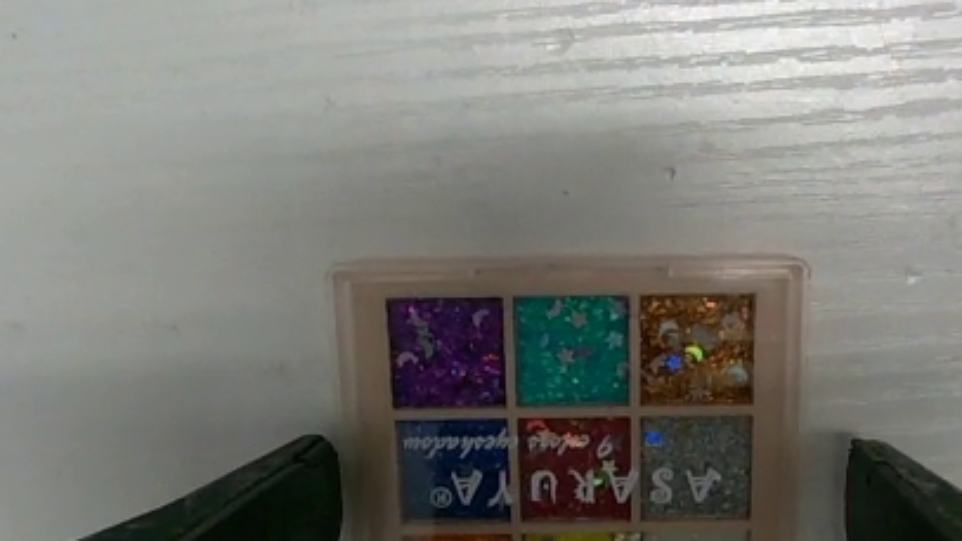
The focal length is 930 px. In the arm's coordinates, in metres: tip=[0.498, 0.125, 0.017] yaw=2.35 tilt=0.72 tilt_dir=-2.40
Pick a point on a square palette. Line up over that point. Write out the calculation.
Square palette: at (568, 473)
Going straight down, the gripper lands at: (589, 460)
Error right in the picture ≈ -0.003 m
Error up in the picture ≈ -0.001 m
Picture right, in the arm's axes = (cos(yaw), sin(yaw)) = (cos(2.35), sin(2.35)) = (-0.703, 0.711)
Picture up, in the arm's axes = (-sin(yaw), cos(yaw)) = (-0.711, -0.703)
Move = error right × picture right + error up × picture up = -0.003 × (-0.703, 0.711) + (-0.001) × (-0.711, -0.703) = (0.003, -0.001) m
Goal = tip + move = (0.498, 0.125) + (0.003, -0.001) = (0.501, 0.124) m
Distance to move = √(0.003² + (-0.001)²) = 0.003 m
Lined up already (within 0.02 m)? 0.003 < 0.02, so yes
